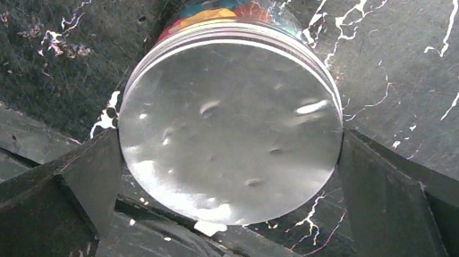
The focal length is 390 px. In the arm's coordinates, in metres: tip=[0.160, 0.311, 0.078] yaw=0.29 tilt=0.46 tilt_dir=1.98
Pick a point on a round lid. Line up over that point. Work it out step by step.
Round lid: at (229, 127)
Going straight down, the gripper lands at: (232, 136)
Offset right in the picture ≈ -0.001 m
Offset up in the picture ≈ 0.009 m
Picture right, in the arm's axes = (cos(yaw), sin(yaw)) = (cos(0.29), sin(0.29)) = (0.958, 0.286)
Picture up, in the arm's axes = (-sin(yaw), cos(yaw)) = (-0.286, 0.958)
Move = offset right × picture right + offset up × picture up = -0.001 × (0.958, 0.286) + 0.009 × (-0.286, 0.958) = (-0.004, 0.008) m
New position = tip + move = (0.160, 0.311) + (-0.004, 0.008) = (0.156, 0.319) m
Length of the move = √((-0.004)² + 0.008²) = 0.009 m
Already lined up (within 0.02 m)? 0.009 < 0.02, so yes
